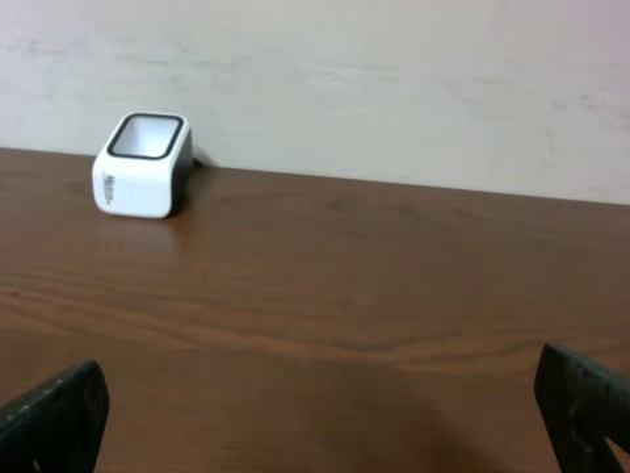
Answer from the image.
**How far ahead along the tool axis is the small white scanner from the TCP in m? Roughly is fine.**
0.38m

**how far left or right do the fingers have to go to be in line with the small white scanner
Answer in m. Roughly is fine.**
0.18m to the left

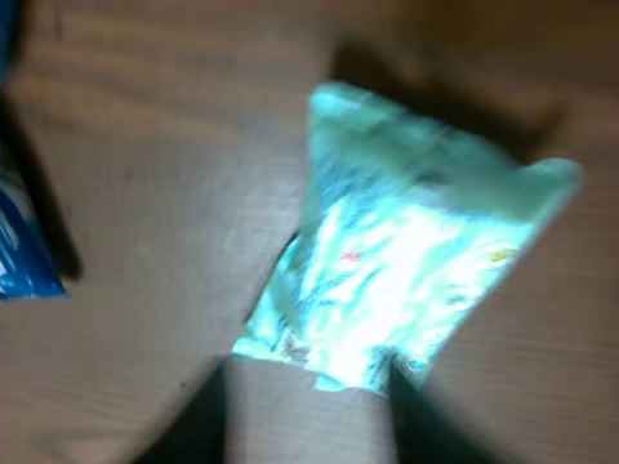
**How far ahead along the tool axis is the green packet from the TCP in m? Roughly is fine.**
0.04m

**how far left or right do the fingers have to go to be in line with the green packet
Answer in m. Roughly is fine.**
0.04m to the right

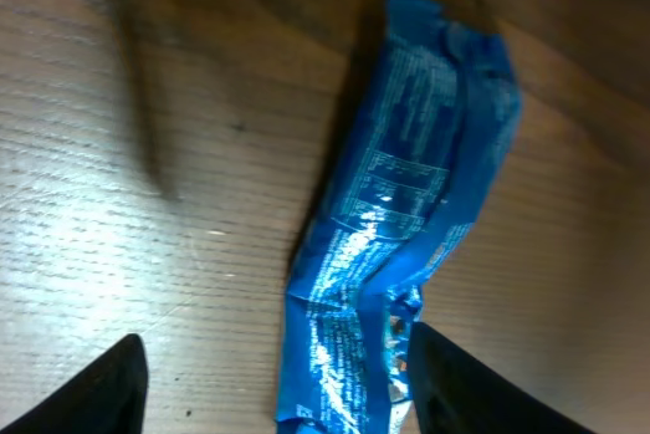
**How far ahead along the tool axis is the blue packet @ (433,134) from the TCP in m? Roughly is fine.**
0.04m

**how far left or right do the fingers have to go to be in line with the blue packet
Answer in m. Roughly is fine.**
0.04m to the right

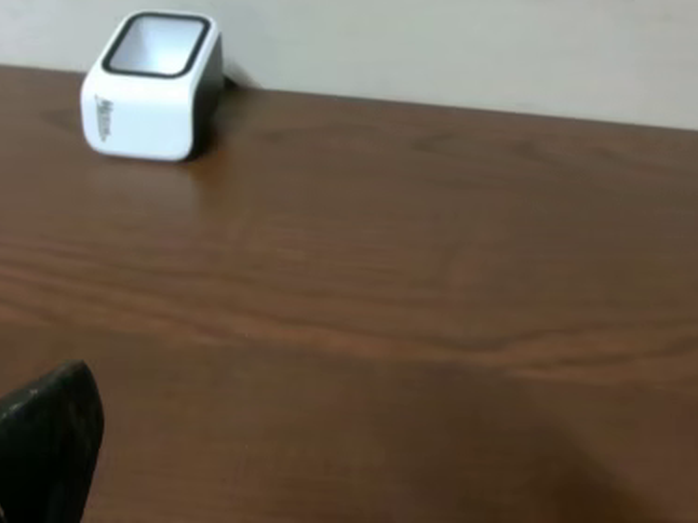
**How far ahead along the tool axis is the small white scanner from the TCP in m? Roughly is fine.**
0.39m

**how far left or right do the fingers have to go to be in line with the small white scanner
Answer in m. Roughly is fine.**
0.19m to the left

